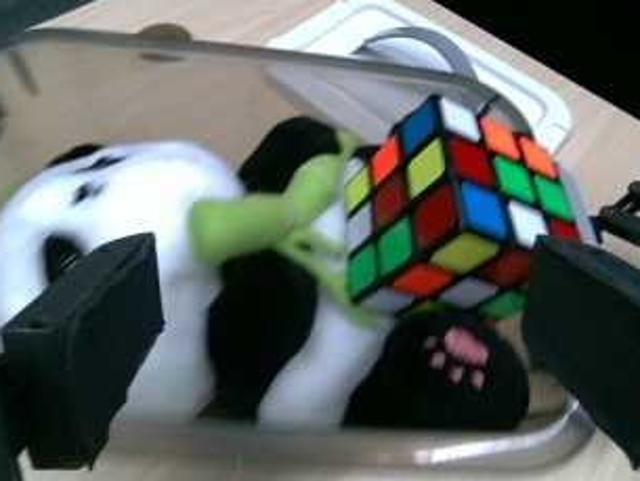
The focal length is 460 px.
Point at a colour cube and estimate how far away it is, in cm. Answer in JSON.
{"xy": [458, 192], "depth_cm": 13.0}
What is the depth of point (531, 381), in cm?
15.0
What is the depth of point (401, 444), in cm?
12.3
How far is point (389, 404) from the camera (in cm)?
14.7
